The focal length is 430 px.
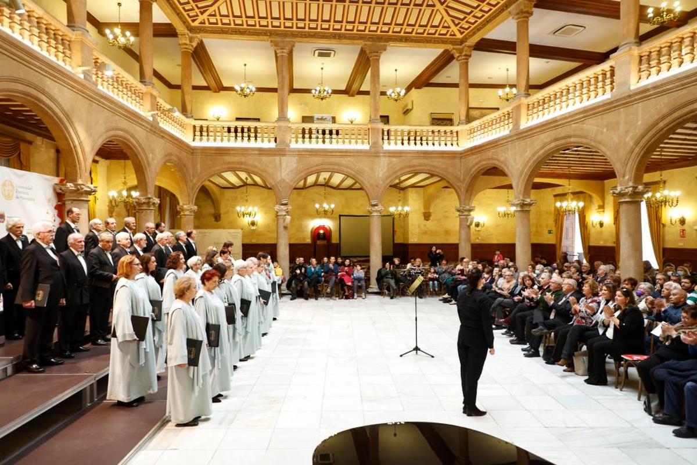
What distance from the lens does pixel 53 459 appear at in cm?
383

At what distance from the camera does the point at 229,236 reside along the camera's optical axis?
61.5ft

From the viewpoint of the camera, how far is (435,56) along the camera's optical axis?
16.4 metres

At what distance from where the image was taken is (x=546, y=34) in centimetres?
1429

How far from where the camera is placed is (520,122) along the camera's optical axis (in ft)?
40.2

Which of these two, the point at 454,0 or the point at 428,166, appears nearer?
the point at 454,0

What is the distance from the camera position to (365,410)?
5.20m

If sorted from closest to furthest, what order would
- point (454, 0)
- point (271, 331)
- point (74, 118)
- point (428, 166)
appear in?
point (74, 118), point (271, 331), point (454, 0), point (428, 166)

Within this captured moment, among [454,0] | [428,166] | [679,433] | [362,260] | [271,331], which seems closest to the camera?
[679,433]

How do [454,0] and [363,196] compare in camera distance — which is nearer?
[454,0]

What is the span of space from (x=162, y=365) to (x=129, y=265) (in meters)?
2.03

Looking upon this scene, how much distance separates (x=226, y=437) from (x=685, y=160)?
15.6 m

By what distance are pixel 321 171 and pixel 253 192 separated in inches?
284

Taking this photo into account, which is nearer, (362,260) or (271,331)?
(271,331)

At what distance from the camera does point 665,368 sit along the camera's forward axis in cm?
479

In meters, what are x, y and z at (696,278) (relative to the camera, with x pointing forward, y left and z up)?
(8.27, -6.63, -0.88)

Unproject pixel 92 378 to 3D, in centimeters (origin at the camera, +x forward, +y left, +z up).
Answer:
(494, 292, -165)

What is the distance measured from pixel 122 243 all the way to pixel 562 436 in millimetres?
6247

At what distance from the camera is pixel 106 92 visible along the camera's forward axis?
29.1 feet

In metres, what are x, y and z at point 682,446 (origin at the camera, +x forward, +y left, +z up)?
(4.26, -3.28, -2.10)

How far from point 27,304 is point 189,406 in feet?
7.35

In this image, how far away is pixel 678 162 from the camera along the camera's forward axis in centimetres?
1397

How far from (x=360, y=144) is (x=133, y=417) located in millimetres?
12086
